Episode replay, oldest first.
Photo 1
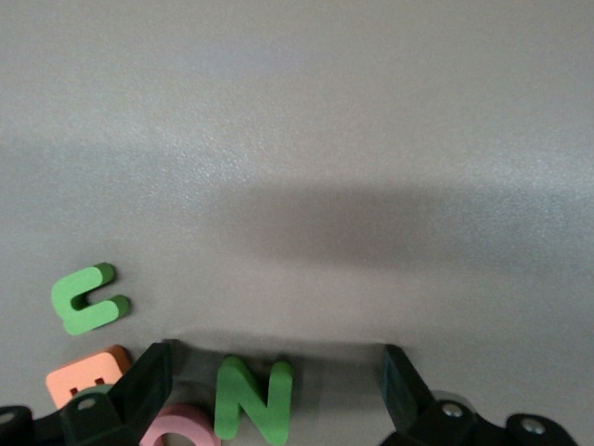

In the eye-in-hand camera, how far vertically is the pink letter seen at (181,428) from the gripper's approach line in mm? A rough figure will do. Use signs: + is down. +16
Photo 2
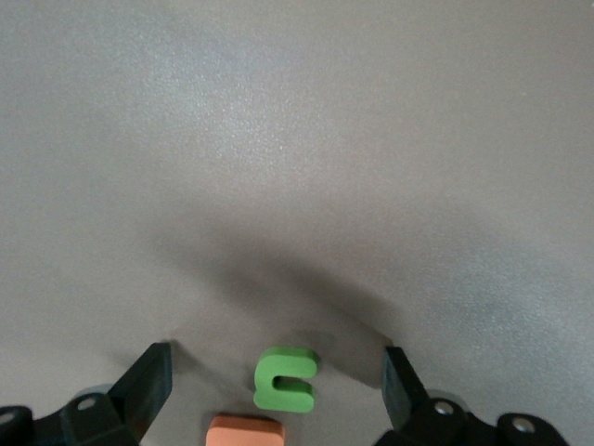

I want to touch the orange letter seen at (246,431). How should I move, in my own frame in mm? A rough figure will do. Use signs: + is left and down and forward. +11, +18, -22
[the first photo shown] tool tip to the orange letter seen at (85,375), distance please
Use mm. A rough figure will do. 79
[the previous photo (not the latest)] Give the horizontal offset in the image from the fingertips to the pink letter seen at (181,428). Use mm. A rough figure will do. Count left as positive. +37
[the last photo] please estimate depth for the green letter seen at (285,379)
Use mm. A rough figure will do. 148
